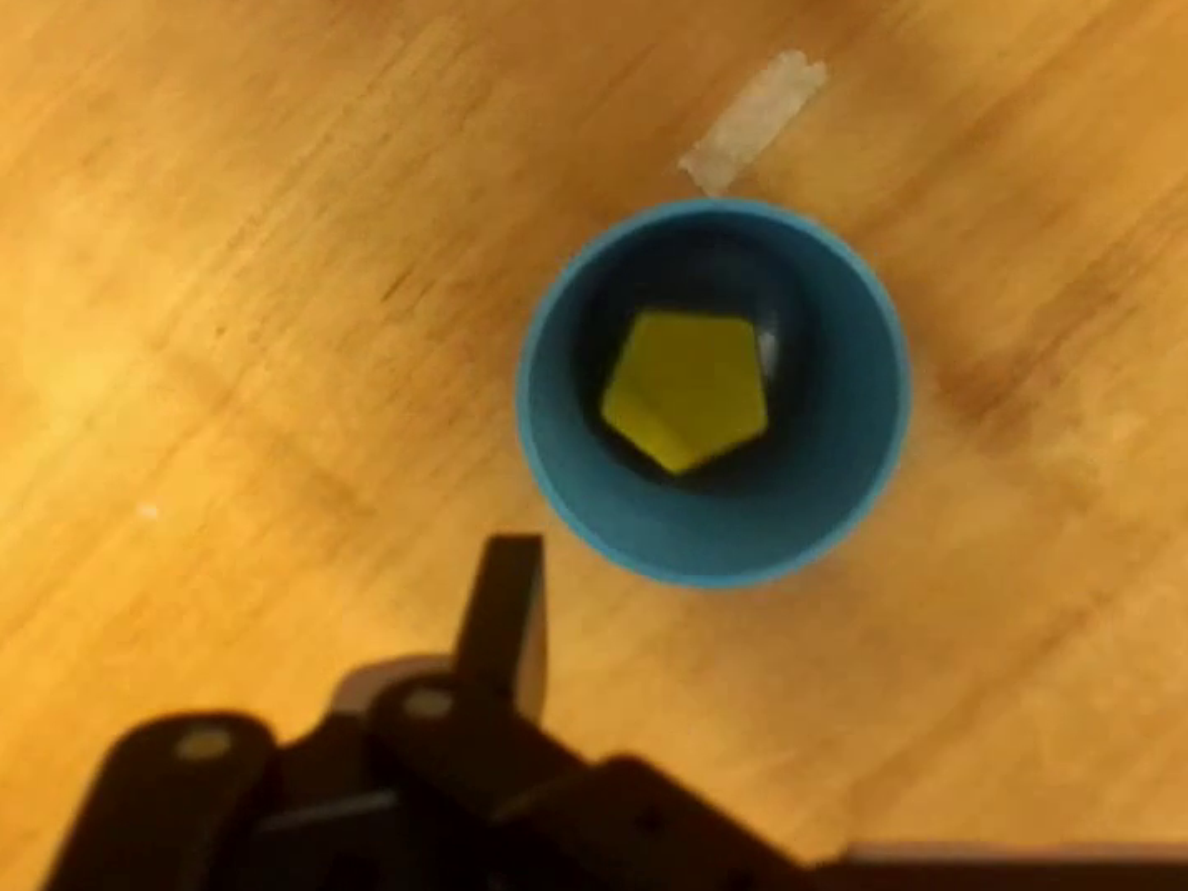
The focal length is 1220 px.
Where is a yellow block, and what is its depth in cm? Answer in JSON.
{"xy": [688, 389], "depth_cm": 29.8}
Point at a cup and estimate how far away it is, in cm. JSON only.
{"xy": [831, 441], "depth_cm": 27.2}
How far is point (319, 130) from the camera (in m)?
0.303
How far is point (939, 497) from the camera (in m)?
0.327
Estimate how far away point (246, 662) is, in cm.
33.8
